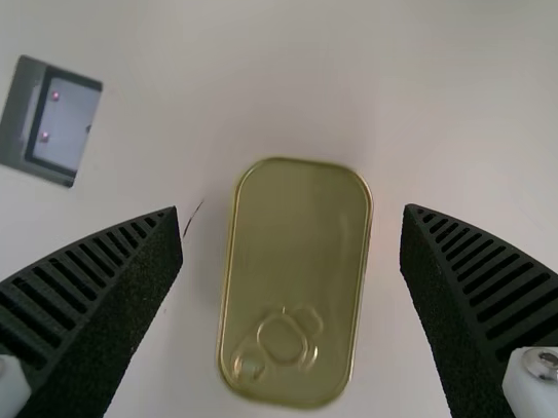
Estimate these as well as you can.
the can width, estimated: 71mm
length (the can): 127mm
